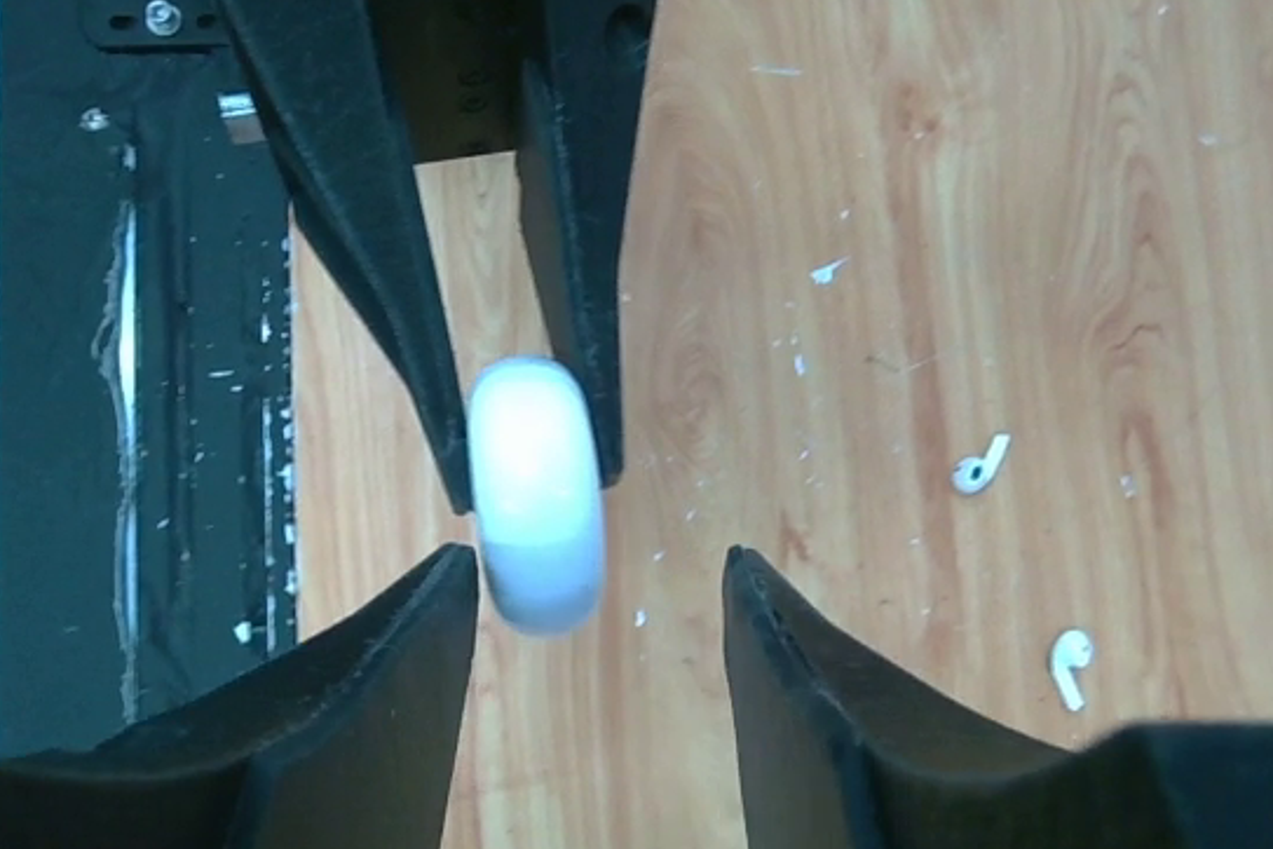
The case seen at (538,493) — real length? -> roughly 1.9 inches
